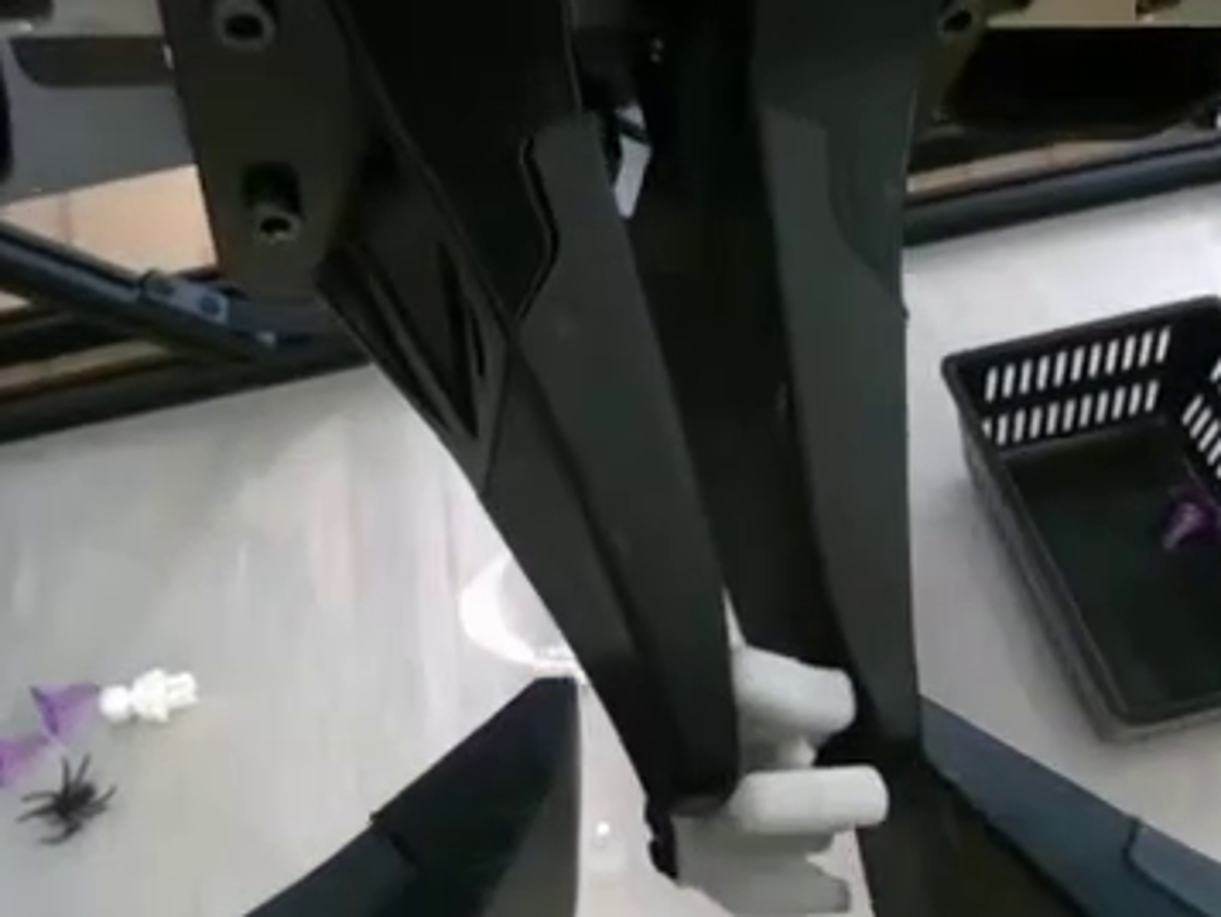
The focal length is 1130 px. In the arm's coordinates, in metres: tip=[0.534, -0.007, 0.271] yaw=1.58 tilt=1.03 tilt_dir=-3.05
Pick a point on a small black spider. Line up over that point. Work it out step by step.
Small black spider: pixel (70, 805)
Where the gripper would land: (748, 750)
Error right in the picture ≈ -0.254 m
Error up in the picture ≈ 0.127 m (measured parallel to the ground, though from here the point appears below the landing spot)
Picture right, in the arm's axes = (cos(yaw), sin(yaw)) = (cos(1.58), sin(1.58)) = (-0.009, 1.000)
Picture up, in the arm's axes = (-sin(yaw), cos(yaw)) = (-1.000, -0.009)
Move = error right × picture right + error up × picture up = -0.254 × (-0.009, 1.000) + 0.127 × (-1.000, -0.009) = (-0.125, -0.255) m
Goal = tip + move = (0.534, -0.007) + (-0.125, -0.255) = (0.409, -0.262) m
Distance to move = √((-0.125)² + (-0.255)²) = 0.284 m
Lined up before moving (within 0.02 m)? 0.284 ≥ 0.02, so no
